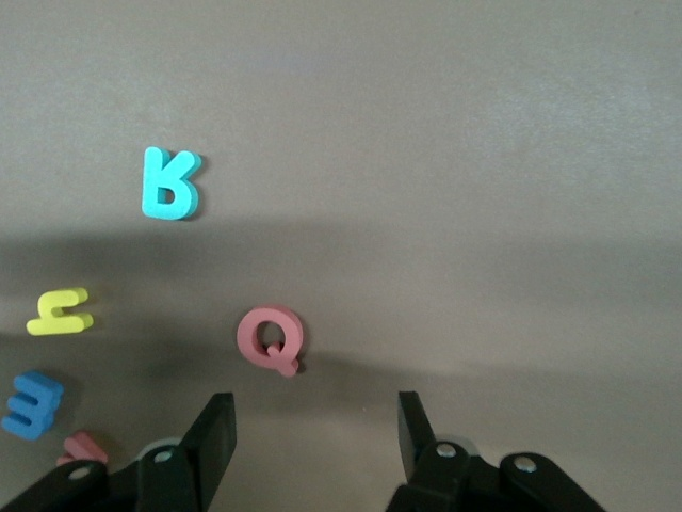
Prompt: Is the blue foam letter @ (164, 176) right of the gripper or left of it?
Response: Going by the photo, left.

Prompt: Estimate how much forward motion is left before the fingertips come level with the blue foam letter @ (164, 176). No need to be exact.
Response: Estimated 2 inches.

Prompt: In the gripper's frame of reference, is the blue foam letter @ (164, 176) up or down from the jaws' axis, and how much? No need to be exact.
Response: Shift 4 inches up.

